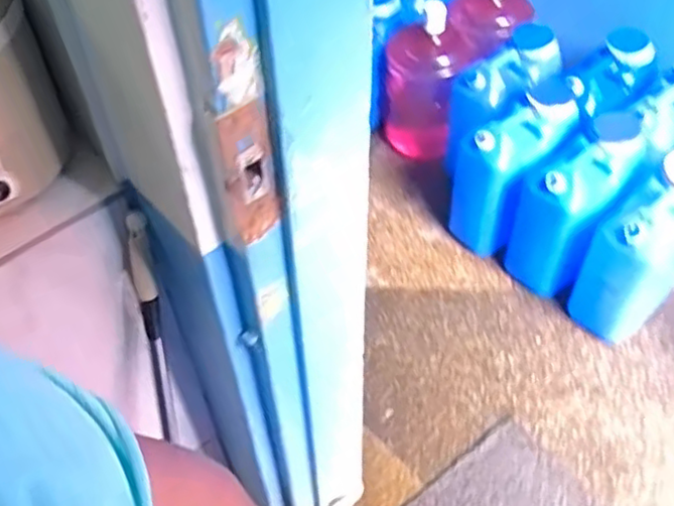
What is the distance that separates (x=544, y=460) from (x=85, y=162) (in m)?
1.297

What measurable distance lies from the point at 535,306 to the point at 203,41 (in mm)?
1552

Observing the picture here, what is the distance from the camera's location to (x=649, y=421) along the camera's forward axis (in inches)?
64.38

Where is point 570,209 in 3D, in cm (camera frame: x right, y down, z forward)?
(55.7, -10.4, 161.1)

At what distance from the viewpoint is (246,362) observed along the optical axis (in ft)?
2.554

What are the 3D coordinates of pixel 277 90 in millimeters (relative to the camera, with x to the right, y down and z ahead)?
(-45, -122, 509)

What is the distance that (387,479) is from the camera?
1556 mm

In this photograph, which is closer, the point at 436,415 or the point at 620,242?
the point at 620,242

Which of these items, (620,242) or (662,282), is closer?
(620,242)

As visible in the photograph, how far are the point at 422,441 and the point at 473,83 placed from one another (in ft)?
3.072

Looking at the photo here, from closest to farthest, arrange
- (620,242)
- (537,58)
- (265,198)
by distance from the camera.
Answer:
1. (265,198)
2. (620,242)
3. (537,58)

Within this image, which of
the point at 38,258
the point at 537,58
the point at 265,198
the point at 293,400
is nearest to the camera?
the point at 265,198

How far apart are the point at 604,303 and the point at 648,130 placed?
45.9 cm

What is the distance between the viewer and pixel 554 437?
161.7cm

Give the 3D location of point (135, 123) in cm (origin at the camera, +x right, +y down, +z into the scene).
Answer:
(-20.1, -12.9, 67.4)

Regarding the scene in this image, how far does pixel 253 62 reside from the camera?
482mm

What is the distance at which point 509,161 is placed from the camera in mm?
1702

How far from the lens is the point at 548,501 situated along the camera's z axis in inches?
59.45

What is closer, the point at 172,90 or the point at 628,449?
the point at 172,90

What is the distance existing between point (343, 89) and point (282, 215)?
12.3cm

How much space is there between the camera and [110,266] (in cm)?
73.1

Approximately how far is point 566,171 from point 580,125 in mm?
166

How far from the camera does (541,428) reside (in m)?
1.633
